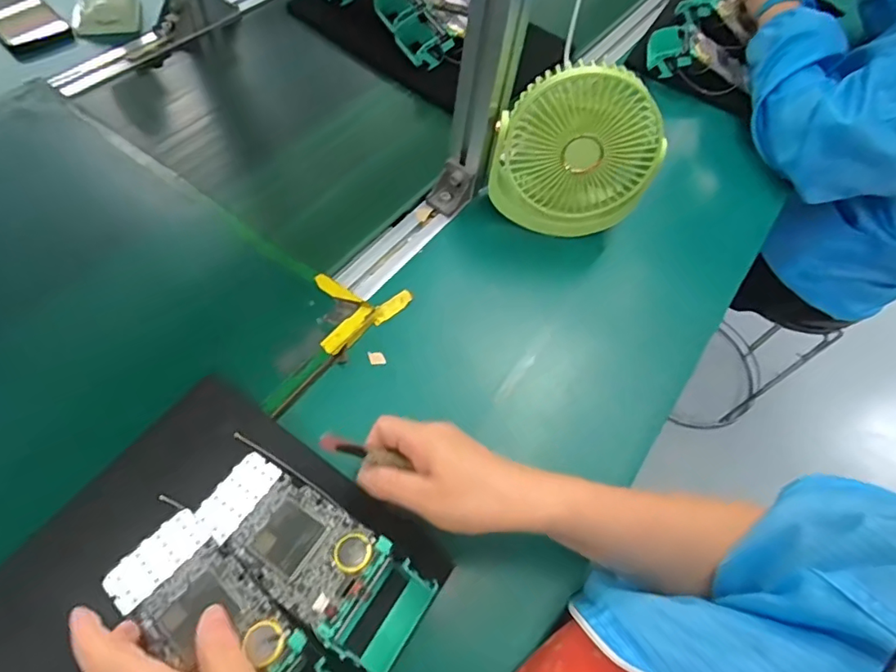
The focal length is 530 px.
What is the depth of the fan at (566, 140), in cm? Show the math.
Endpoints: (494, 149), (667, 149)
Actual size ≈ 17.6 cm
Apparent size = 667 - 494 = 173 px
Depth = focal length · actual size / apparent size = 530 · 17.6 / 173 = 53.9 cm
